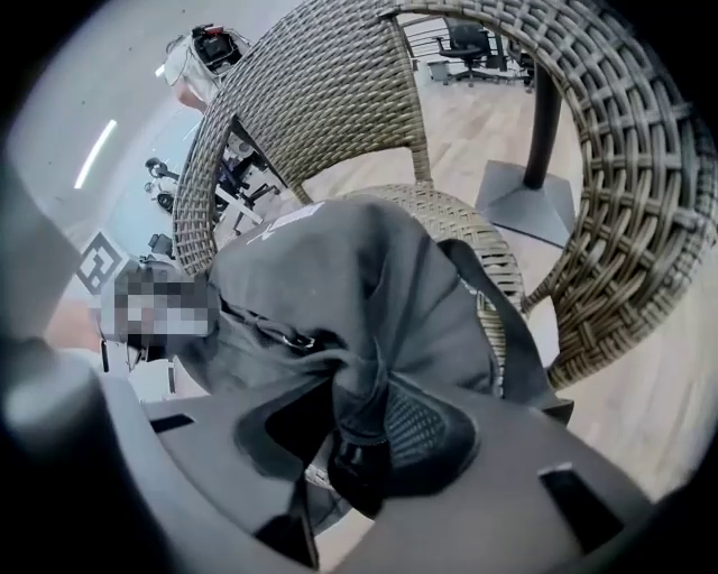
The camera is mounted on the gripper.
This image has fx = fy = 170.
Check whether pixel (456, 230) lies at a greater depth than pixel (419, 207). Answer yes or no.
no
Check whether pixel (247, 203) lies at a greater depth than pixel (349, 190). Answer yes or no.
yes
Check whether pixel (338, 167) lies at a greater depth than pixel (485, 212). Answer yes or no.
yes
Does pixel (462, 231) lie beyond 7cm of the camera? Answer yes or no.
yes
